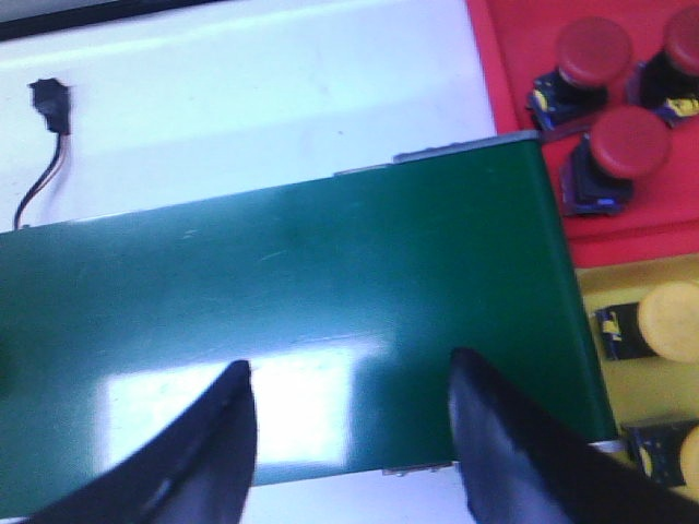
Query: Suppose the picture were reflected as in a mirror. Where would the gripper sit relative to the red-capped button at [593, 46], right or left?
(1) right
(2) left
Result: (1) right
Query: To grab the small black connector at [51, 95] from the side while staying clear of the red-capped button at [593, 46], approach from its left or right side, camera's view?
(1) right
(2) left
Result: (2) left
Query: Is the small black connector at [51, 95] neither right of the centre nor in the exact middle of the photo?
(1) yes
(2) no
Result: (1) yes
